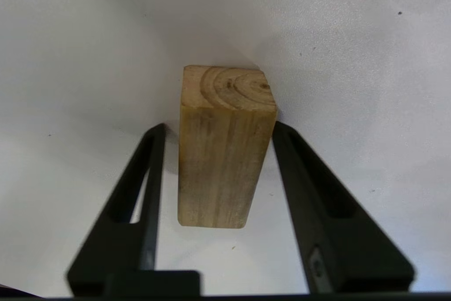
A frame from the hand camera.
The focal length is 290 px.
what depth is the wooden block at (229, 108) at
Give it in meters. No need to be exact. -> 0.09 m
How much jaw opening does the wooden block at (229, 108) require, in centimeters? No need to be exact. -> 3 cm
